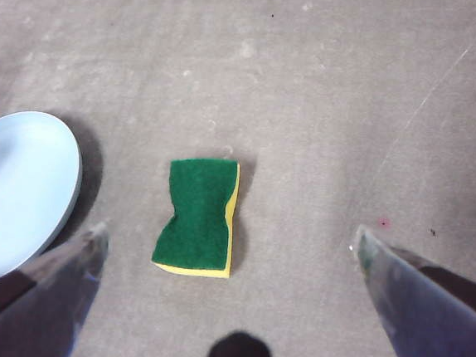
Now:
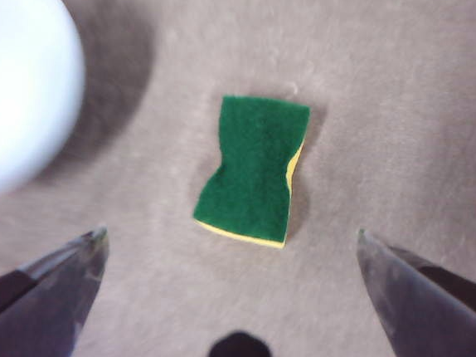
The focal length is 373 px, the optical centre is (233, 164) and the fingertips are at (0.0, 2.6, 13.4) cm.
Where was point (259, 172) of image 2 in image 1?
[201, 216]
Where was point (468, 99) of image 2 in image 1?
[360, 141]
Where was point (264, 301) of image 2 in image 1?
[219, 326]
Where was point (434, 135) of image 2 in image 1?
[337, 172]
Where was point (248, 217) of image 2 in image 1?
[195, 252]
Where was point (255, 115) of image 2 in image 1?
[195, 172]
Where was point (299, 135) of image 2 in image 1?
[231, 183]
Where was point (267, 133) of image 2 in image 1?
[205, 184]
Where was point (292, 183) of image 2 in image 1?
[233, 223]
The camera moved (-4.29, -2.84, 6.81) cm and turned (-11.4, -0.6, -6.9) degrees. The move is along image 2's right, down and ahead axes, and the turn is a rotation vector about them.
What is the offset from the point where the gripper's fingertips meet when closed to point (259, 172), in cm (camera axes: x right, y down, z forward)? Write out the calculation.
Same point in image 1: (201, 216)
Lens distortion: small
With the camera's turn undone = (201, 216) rotated by (11.4, 0.6, 6.9) degrees = (204, 138)
Shift in x = 204 - 259 = -55 px
Pixels from centre = 204 - 233 = -29 px
Depth = (focal length * move right - pixels from centre * move ahead) / shift = (373 * (-4.29) - (-29) * 6.81) / (-55) = (-1600.17 - (-197.49)) / (-55) = -1402.68 / (-55) = 25.5 cm
Right of the camera = (x - centre x) * depth / focal length = (259 - 233) * 25.5 / 373 = 1.8 cm
Down from the camera = (y - centre y) * depth / focal length = (172 - 164) * 25.5 / 373 = 0.5 cm
From the fingertips = (right, down, depth) - fingertips = (1.8, 0.5, 25.5) - (0.0, 2.6, 13.4) = (1.8, -2.1, 12.1) cm
Would closing now pinch that exact spot? no
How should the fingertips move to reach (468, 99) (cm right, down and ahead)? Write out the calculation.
Same point in image 1: (360, 141)
Lens distortion: small
With the camera's turn undone = (360, 141) rotated by (11.4, 0.6, 6.9) degrees = (375, 81)
Shift in x = 375 - 468 = -93 px
Pixels from centre = 375 - 233 = 142 px
Depth = (focal length * move right - pixels from centre * move ahead) / shift = (373 * (-4.29) - 142 * 6.81) / (-93) = (-1600.17 - 967.02) / (-93) = -2567.19 / (-93) = 27.6 cm
Right of the camera = (x - centre x) * depth / focal length = (468 - 233) * 27.6 / 373 = 17.4 cm
Down from the camera = (y - centre y) * depth / focal length = (99 - 164) * 27.6 / 373 = -4.8 cm
From the fingertips = (right, down, depth) - fingertips = (17.4, -4.8, 27.6) - (0.0, 2.6, 13.4) = (17.4, -7.4, 14.2) cm
Would closing now pinch that exact spot? no
